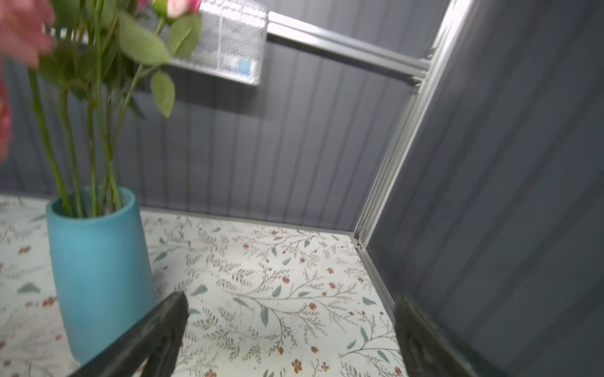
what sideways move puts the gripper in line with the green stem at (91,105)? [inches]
8.6 to the left
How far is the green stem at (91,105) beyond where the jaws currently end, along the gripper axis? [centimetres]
17.4
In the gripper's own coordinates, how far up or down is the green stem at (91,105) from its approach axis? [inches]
2.3 up
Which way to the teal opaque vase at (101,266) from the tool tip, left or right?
left
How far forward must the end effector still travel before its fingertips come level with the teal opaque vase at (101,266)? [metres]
0.096
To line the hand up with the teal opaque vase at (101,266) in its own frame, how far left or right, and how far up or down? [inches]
7.8 to the left, 3.2 down
